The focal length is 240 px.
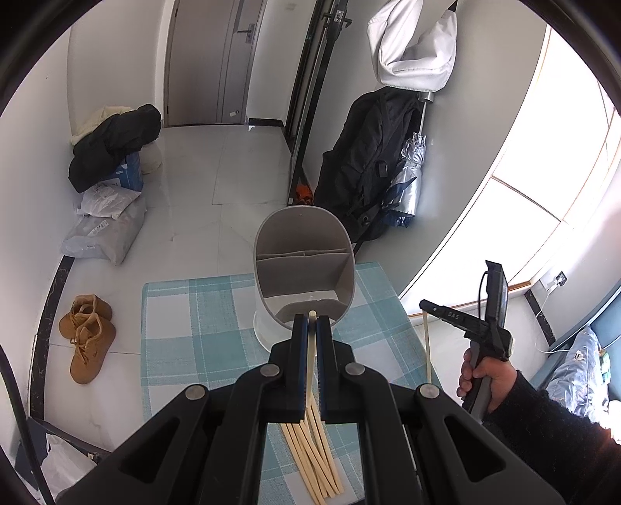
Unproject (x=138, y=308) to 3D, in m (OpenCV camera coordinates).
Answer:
(-0.621, 0.157, 0.699)

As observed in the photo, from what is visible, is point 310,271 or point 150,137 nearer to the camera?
point 310,271

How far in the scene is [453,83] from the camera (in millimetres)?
331

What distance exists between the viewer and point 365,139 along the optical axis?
452 millimetres

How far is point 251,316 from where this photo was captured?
35.2 cm

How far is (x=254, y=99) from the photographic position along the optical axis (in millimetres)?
1886

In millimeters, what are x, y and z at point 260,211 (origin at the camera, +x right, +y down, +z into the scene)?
(-253, -277, 1185)

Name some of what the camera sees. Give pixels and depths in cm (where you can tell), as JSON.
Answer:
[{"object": "grey utensil holder", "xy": [305, 269], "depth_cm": 26.8}, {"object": "pale wooden chopstick", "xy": [309, 357]}, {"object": "dark sleeve", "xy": [543, 424]}]

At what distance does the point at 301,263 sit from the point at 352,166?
34.0cm

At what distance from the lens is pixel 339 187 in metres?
0.553

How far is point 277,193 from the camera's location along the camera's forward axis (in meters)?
1.327

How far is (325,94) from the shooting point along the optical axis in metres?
0.934

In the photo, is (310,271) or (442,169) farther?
(442,169)

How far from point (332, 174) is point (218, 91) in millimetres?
1990

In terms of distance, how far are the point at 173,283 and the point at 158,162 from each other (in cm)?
142.6

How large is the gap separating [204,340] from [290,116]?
218.5 centimetres

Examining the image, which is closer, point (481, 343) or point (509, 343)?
point (509, 343)

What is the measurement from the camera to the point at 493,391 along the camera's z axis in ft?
0.707
